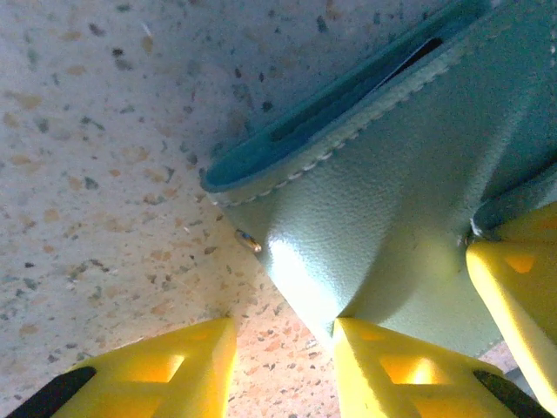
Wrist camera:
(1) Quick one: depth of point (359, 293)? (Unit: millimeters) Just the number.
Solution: 84
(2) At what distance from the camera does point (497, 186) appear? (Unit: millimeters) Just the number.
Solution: 82
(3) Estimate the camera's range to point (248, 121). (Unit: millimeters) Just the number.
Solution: 69
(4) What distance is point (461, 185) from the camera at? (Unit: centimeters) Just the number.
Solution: 8
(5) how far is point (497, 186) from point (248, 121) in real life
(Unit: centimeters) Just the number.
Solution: 6
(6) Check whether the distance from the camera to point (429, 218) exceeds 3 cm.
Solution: yes
